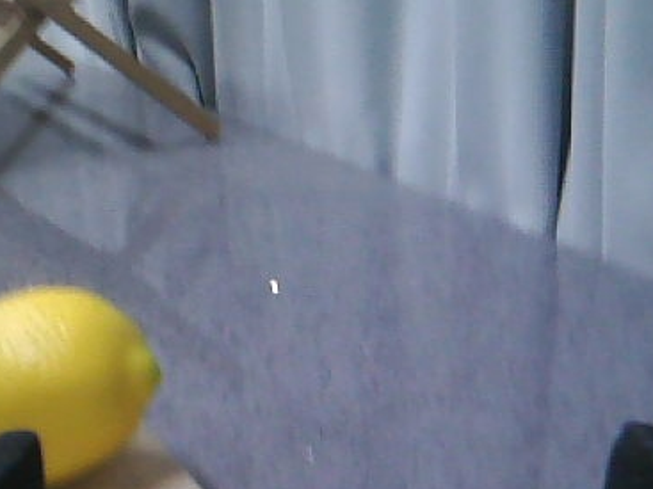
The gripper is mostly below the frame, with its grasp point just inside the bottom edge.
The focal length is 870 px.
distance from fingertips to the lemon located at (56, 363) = 19.0 cm
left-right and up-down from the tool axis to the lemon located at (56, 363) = left by 9.0 cm / down by 6.3 cm
